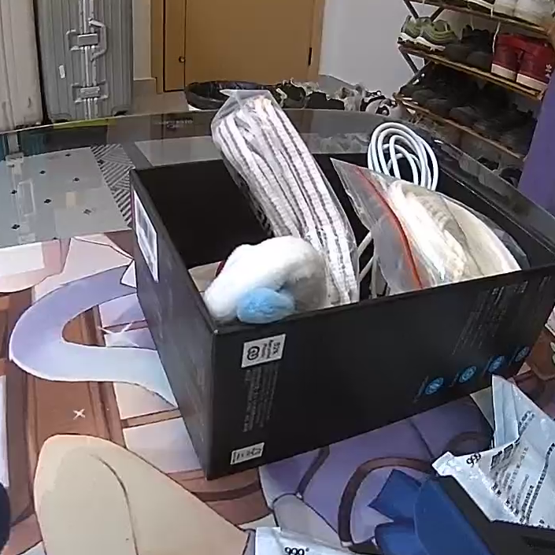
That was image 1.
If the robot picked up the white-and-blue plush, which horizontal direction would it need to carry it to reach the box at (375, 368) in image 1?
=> Right
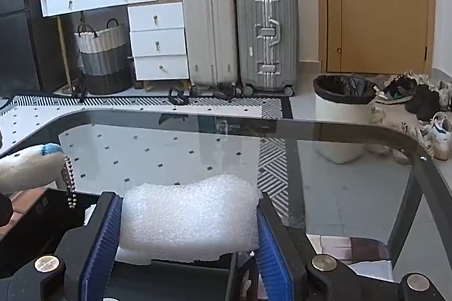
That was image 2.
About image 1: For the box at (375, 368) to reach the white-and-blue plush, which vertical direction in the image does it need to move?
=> Up
